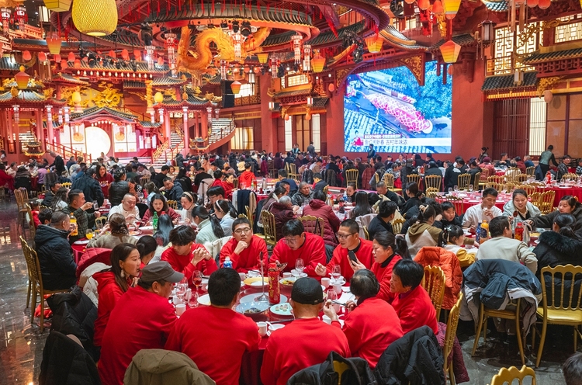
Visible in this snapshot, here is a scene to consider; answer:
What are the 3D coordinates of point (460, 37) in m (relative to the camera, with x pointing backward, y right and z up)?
(-13.48, 4.81, 4.39)

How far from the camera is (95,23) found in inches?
163

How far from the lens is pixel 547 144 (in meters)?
12.9

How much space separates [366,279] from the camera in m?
2.59

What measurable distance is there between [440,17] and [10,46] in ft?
37.2

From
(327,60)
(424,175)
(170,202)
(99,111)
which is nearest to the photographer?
(170,202)

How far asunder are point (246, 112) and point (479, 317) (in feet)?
73.2

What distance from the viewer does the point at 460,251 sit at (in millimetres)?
4379

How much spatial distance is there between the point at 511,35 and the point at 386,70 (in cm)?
463

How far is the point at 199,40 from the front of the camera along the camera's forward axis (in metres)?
9.11

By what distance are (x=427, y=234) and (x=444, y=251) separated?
57 cm

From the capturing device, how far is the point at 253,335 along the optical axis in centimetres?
243

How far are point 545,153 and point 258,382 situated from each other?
11.3m

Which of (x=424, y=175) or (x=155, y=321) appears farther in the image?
(x=424, y=175)

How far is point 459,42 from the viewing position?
13.5 m

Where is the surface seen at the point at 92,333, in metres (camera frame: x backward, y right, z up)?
(-2.97, -1.24, -0.88)

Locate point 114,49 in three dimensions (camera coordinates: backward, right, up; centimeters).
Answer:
(-1611, -599, 486)

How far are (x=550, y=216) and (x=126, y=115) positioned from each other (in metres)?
22.5

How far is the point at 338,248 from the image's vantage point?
403 cm

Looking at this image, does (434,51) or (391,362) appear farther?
(434,51)

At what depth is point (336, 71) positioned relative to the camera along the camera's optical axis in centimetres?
1847

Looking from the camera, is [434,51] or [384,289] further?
[434,51]

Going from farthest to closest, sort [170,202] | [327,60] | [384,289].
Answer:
[327,60], [170,202], [384,289]
